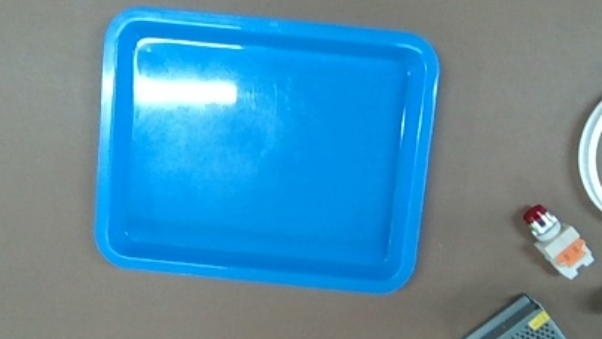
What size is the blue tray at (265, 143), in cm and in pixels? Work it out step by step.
Physical size ≈ 33.4 cm
Opposite edges: (100, 134), (427, 166)
Size in pixels = √((427 - 100)² + (166 - 134)²) = 329 px
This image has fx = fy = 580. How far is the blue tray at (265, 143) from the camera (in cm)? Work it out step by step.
Distance from the camera = focal length · physical size / size in pixels = 580 · 33.4 / 329 = 58.9 cm
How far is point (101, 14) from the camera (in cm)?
59.1
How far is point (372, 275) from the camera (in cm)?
60.7
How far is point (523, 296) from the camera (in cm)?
61.9
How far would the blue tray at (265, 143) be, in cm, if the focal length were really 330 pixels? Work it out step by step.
Distance from the camera = focal length · physical size / size in pixels = 330 · 33.4 / 329 = 33.5 cm
